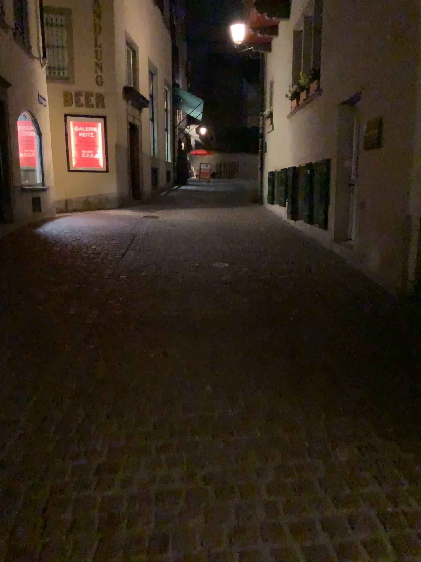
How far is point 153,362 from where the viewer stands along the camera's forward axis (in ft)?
10.1

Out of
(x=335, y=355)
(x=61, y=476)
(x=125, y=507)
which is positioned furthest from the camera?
(x=335, y=355)

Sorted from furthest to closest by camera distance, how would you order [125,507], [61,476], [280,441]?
[280,441] > [61,476] > [125,507]

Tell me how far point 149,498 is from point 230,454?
421 mm

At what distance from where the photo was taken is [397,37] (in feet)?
13.6

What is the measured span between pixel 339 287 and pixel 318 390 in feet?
7.02

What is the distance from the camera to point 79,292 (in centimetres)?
462

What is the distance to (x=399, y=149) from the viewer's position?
435cm

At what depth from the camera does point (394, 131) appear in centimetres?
436

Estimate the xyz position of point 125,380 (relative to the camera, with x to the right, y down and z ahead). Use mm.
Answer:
(-514, 637, 2820)

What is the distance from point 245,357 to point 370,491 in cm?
138

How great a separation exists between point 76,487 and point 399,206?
3786 millimetres

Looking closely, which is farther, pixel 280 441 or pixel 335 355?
pixel 335 355

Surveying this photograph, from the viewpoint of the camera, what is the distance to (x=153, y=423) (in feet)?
7.67

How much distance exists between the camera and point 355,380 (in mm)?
2738

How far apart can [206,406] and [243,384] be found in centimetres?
33

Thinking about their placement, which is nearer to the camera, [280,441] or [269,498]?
[269,498]

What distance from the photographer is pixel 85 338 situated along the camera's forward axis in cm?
349

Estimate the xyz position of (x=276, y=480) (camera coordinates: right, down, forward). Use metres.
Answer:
(0.27, 0.84, 1.89)

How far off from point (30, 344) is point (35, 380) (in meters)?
0.57

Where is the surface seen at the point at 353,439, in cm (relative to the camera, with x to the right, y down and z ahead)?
(67, 76, 216)

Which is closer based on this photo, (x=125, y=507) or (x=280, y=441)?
(x=125, y=507)

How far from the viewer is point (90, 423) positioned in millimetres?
2361
